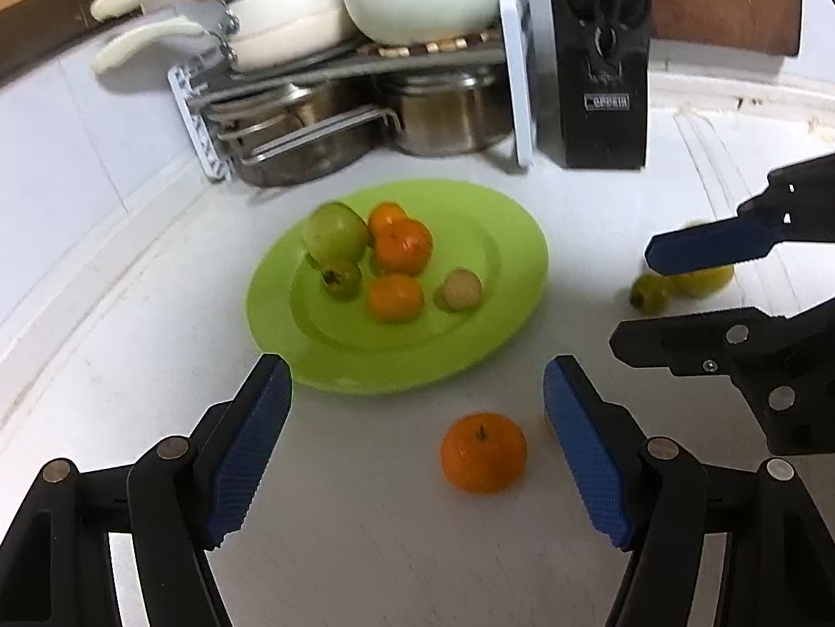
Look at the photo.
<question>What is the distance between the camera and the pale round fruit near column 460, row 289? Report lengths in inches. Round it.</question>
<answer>11 in</answer>
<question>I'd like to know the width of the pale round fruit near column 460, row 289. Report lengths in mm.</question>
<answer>29 mm</answer>
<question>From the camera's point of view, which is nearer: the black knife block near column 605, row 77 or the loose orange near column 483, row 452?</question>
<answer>the loose orange</answer>
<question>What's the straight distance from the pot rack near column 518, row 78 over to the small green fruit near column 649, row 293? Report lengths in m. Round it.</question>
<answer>0.21 m</answer>
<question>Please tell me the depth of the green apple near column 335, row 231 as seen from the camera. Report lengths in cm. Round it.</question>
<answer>32 cm</answer>
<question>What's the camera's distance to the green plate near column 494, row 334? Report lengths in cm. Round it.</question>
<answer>25 cm</answer>
